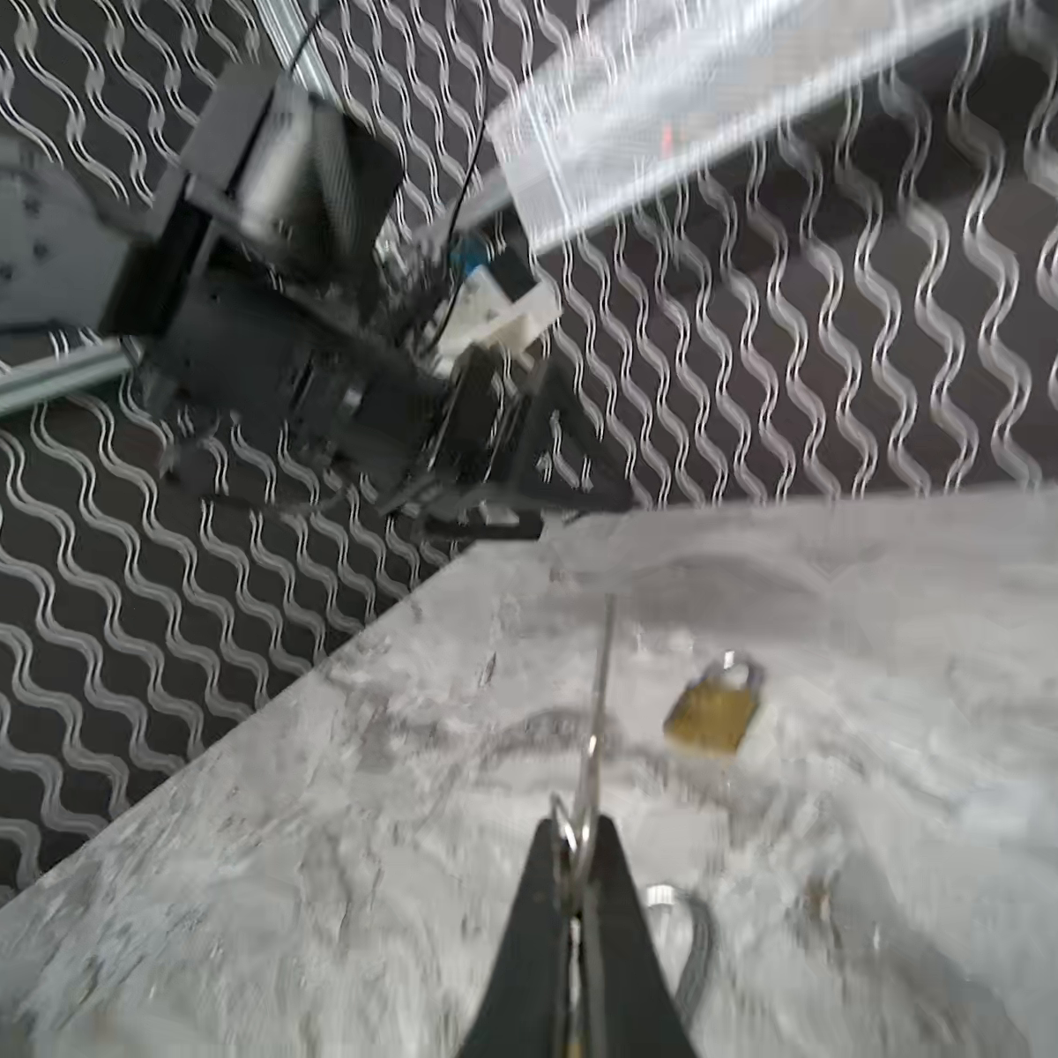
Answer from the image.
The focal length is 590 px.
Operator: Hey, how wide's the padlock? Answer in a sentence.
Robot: The breadth of the padlock is about 4.8 cm.
